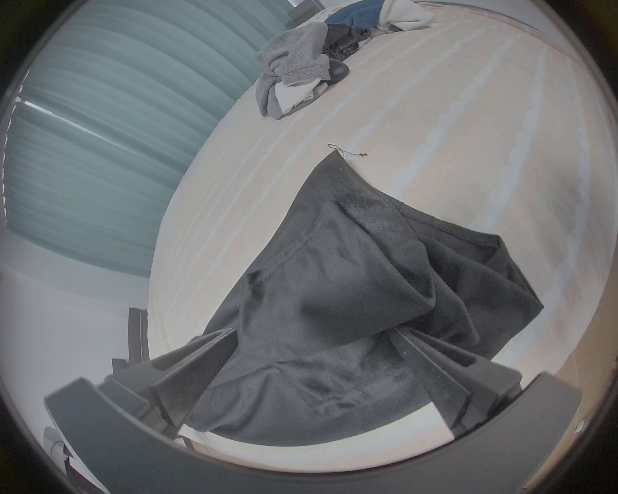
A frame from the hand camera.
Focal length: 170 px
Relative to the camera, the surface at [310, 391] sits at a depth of 105 millimetres.
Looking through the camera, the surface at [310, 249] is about 160 millimetres away.
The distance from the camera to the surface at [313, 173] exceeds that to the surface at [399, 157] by 38 millimetres.
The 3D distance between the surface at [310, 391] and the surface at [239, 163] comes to 418 millimetres.
